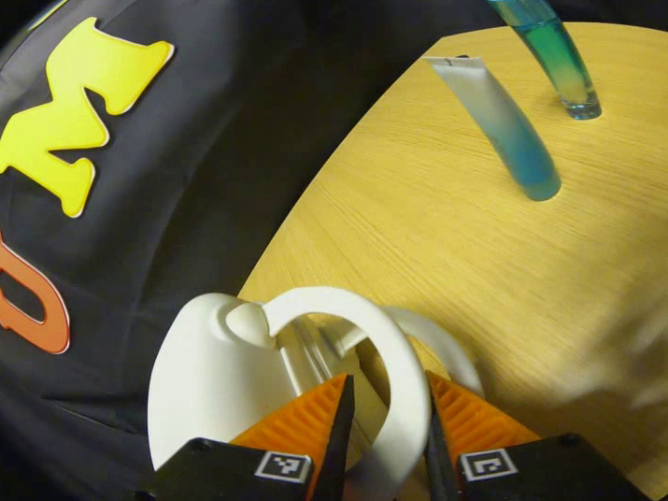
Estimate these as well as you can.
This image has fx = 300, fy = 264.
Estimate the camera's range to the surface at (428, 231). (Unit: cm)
22.3
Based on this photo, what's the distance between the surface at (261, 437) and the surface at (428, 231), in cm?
19.7
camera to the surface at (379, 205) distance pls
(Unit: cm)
29.4
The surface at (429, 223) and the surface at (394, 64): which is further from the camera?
surface at (394, 64)
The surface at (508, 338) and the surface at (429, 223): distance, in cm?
12.3
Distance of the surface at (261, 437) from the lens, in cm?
7.7
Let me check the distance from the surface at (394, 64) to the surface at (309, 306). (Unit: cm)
53.2
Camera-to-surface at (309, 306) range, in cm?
13.5
